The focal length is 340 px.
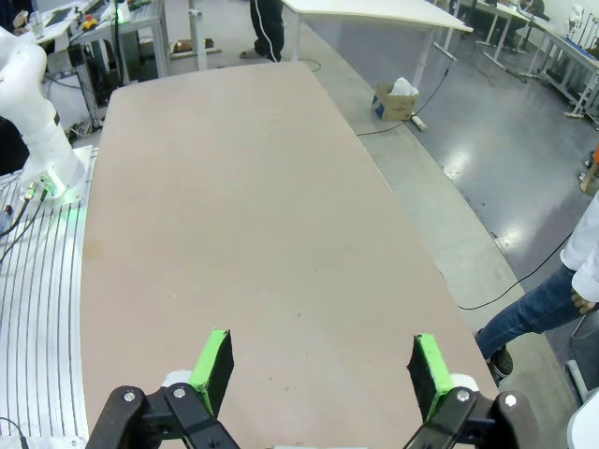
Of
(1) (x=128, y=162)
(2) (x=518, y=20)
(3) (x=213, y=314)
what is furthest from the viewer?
(2) (x=518, y=20)

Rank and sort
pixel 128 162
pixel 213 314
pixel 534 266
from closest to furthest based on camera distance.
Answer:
pixel 213 314
pixel 128 162
pixel 534 266

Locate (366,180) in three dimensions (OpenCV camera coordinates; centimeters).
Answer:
(13.6, -11.3, 67.1)

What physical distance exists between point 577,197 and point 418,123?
155.5 cm

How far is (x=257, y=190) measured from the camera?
63.1 centimetres

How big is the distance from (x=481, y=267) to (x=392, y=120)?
4.466 feet

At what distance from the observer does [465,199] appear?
1954mm

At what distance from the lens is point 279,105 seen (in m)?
0.81

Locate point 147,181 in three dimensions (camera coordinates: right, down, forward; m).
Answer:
(-0.311, -0.109, 0.629)

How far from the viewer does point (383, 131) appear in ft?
7.59

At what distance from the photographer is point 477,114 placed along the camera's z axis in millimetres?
2645

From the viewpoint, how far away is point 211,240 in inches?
21.88

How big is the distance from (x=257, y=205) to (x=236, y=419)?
371 millimetres

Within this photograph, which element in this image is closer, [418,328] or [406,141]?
[418,328]

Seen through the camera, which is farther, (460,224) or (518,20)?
(518,20)

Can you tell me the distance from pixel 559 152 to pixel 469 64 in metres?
1.68

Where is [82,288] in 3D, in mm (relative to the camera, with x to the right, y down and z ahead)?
(-369, 90, 481)

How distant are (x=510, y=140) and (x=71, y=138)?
3.60m

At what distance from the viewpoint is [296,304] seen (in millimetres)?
499

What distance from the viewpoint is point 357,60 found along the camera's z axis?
3027 mm

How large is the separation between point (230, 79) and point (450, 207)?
153.6cm

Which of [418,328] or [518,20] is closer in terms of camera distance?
[418,328]

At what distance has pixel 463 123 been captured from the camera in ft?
8.25
